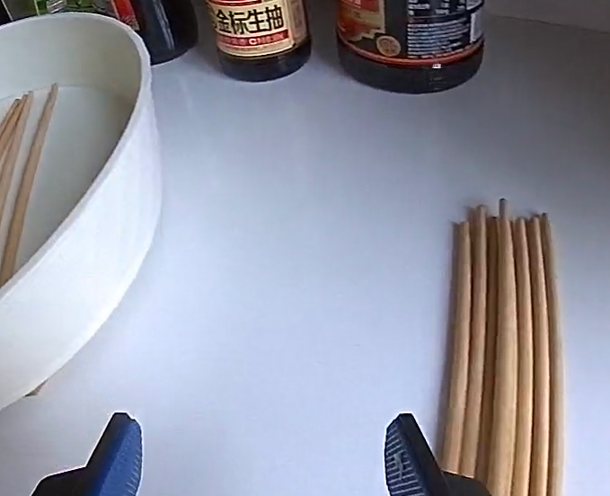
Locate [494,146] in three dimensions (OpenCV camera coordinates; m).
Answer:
(0.112, -0.061, 0.310)

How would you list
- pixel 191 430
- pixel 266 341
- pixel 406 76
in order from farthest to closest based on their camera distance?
pixel 406 76 > pixel 266 341 > pixel 191 430

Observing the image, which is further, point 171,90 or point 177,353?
point 171,90

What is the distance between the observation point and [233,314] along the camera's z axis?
0.842 feet

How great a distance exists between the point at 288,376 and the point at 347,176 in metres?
0.123

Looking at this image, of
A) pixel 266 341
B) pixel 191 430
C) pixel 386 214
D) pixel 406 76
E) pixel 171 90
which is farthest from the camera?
pixel 171 90

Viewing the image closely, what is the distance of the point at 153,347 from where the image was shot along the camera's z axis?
250mm

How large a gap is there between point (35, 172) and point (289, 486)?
0.234 metres

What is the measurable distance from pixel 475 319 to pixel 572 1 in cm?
30.4

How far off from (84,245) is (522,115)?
0.877 ft

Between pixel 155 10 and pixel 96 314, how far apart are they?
9.72 inches

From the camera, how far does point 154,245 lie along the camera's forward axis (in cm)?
28.9

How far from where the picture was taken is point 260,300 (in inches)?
10.24

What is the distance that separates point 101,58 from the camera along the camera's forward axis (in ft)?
1.065

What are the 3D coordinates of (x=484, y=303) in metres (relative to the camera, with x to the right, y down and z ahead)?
(0.082, 0.024, 0.241)

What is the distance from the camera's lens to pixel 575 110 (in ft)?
1.065

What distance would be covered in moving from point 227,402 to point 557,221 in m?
0.190

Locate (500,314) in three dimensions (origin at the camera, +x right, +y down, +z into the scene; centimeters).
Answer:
(8.7, 2.8, 23.4)

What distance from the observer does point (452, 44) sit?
31.7 cm

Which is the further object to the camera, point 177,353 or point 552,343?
point 177,353

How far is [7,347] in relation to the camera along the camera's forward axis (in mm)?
192

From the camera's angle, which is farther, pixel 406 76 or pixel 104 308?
pixel 406 76

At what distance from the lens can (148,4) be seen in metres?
0.364
